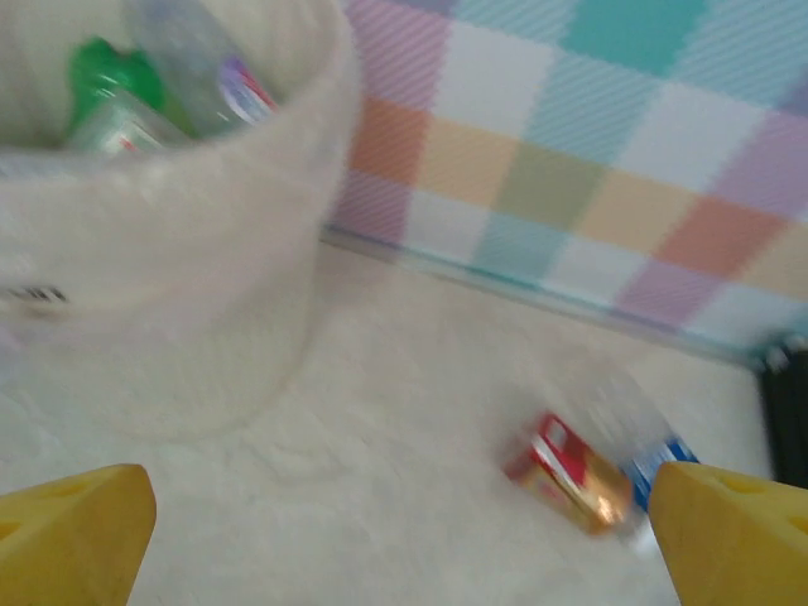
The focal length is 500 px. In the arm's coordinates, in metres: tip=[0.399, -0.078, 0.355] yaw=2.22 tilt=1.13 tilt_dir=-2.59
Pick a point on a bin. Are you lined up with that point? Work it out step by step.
Bin: pixel (166, 291)
Where the gripper would land if it went straight down: below the picture
Offset right in the picture ≈ -0.093 m
Offset up in the picture ≈ 0.124 m
Picture right, in the arm's axes = (cos(yaw), sin(yaw)) = (cos(2.22), sin(2.22)) = (-0.605, 0.797)
Picture up, in the arm's axes = (-sin(yaw), cos(yaw)) = (-0.797, -0.605)
Move = offset right × picture right + offset up × picture up = -0.093 × (-0.605, 0.797) + 0.124 × (-0.797, -0.605) = (-0.043, -0.149) m
Goal = tip + move = (0.399, -0.078) + (-0.043, -0.149) = (0.356, -0.227) m
Distance to move = √((-0.043)² + (-0.149)²) = 0.155 m
Lined up (within 0.02 m)? 0.155 ≥ 0.02, so no
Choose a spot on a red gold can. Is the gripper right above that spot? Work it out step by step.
Red gold can: pixel (575, 471)
Where the gripper would land if it went straight down: below the picture
Offset right in the picture ≈ 0.193 m
Offset up in the picture ≈ 0.109 m
Picture right, in the arm's axes = (cos(yaw), sin(yaw)) = (cos(2.22), sin(2.22)) = (-0.605, 0.797)
Picture up, in the arm's axes = (-sin(yaw), cos(yaw)) = (-0.797, -0.605)
Move = offset right × picture right + offset up × picture up = 0.193 × (-0.605, 0.797) + 0.109 × (-0.797, -0.605) = (-0.204, 0.088) m
Goal = tip + move = (0.399, -0.078) + (-0.204, 0.088) = (0.195, 0.010) m
Distance to move = √((-0.204)² + 0.088²) = 0.222 m
Lined up (within 0.02 m)? 0.222 ≥ 0.02, so no
